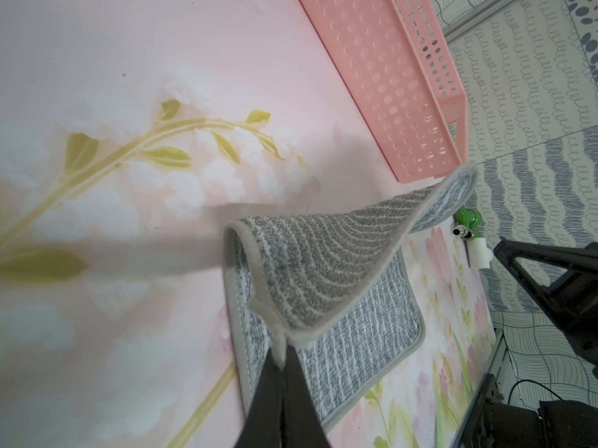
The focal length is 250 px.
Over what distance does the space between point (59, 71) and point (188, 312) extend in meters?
0.134

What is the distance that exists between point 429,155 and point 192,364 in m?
0.344

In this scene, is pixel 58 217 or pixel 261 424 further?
pixel 58 217

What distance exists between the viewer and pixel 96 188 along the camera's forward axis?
0.391ft

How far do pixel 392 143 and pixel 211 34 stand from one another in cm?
25.5

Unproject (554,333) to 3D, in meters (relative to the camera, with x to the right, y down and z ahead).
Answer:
(0.565, 0.227, 0.607)

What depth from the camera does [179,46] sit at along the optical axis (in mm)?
168

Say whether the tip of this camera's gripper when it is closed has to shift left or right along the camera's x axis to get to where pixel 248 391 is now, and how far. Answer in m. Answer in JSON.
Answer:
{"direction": "left", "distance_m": 0.025}

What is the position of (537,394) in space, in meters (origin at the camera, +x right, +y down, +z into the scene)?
(0.546, 0.368, 0.629)

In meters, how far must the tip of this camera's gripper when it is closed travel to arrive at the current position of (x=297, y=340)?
0.015

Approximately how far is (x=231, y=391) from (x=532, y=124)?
79.8cm

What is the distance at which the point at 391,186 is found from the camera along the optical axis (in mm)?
370

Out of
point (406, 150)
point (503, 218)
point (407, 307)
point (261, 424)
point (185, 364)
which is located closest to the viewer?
point (261, 424)

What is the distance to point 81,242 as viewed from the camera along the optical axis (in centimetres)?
11.1

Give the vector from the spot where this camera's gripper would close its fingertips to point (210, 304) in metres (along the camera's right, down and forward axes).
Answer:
(-0.047, -0.003, 0.053)

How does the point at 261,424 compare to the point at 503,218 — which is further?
the point at 503,218

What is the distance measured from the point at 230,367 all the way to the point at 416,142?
322 mm

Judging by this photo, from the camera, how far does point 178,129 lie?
15.6 centimetres

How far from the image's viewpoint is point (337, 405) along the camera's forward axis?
8.05 inches

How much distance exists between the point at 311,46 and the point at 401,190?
0.740 ft

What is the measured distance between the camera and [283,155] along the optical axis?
22.1cm

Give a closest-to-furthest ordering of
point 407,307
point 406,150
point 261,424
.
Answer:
point 261,424 < point 407,307 < point 406,150

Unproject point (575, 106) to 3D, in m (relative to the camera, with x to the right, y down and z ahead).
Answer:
(0.578, -0.231, 0.564)

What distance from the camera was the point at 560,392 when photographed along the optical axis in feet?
1.981

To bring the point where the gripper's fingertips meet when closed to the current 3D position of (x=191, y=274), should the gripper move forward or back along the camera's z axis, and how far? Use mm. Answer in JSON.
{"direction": "forward", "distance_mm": 49}

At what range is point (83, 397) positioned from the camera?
0.103 m

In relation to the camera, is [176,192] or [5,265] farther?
[176,192]
